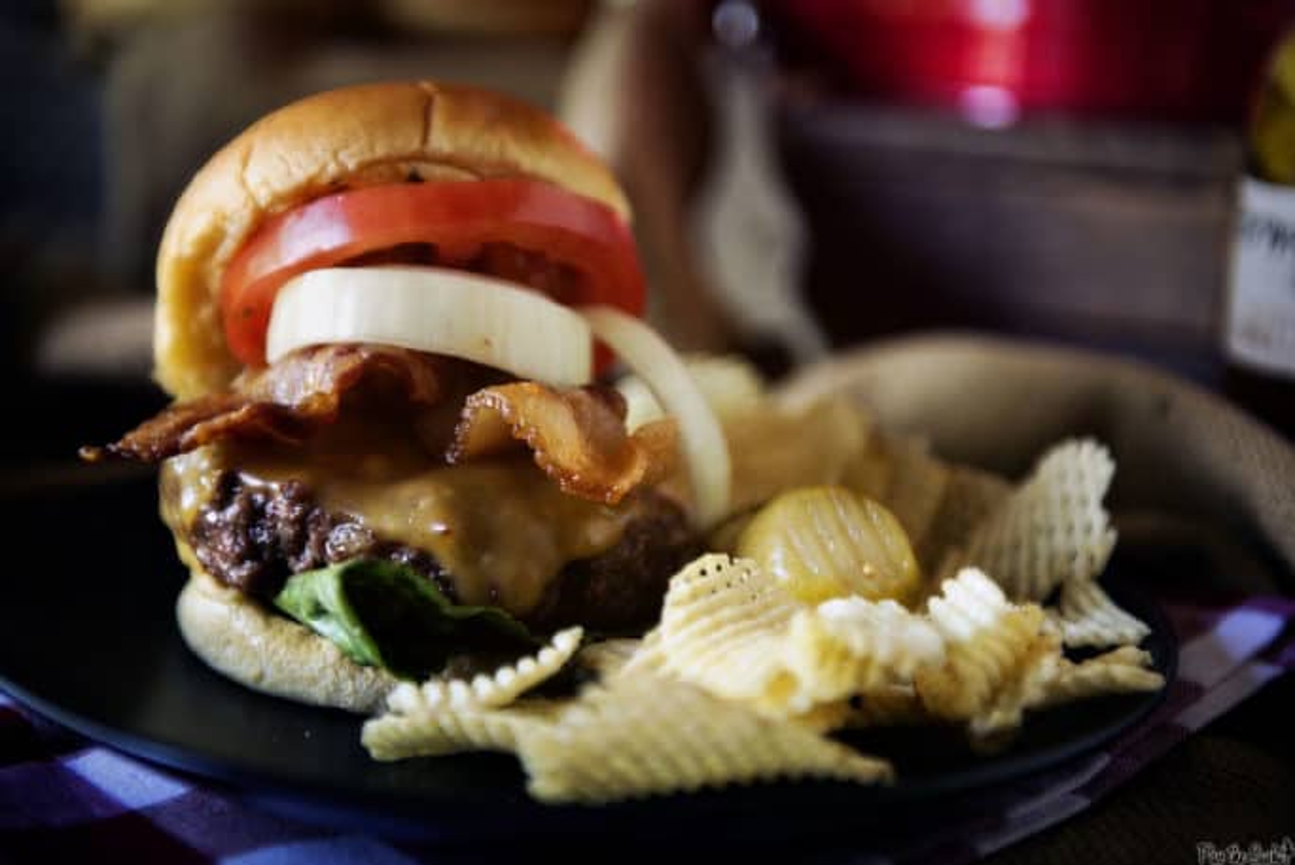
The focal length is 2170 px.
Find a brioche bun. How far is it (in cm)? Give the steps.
Position in the image: (336, 165)
Edges: (158, 275), (536, 108)
Apparent span = √((536 - 158)² + (275 - 108)²) = 413 px
Physical span ≈ 8.5 cm
Depth = focal length × physical span / apparent span = 2170 × 8.5 / 413 = 44.7 cm
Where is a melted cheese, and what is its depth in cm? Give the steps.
Position in the image: (425, 508)
Edges: (167, 462), (610, 546)
Apparent span = √((610 - 167)² + (546 - 462)²) = 451 px
Physical span ≈ 9.0 cm
Depth = focal length × physical span / apparent span = 2170 × 9.0 / 451 = 43.3 cm
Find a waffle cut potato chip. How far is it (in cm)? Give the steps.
Position in the image: (674, 746)
Edges: (519, 742), (886, 761)
Apparent span = √((886 - 519)² + (761 - 742)²) = 367 px
Physical span ≈ 6.2 cm
Depth = focal length × physical span / apparent span = 2170 × 6.2 / 367 = 36.7 cm
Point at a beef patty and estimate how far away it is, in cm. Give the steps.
Position in the image: (326, 538)
Edges: (190, 530), (697, 553)
Apparent span = √((697 - 190)² + (553 - 530)²) = 508 px
Physical span ≈ 10.3 cm
Depth = focal length × physical span / apparent span = 2170 × 10.3 / 508 = 44.0 cm
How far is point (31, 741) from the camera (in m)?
0.418
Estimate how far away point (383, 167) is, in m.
0.441
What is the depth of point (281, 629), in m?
0.428
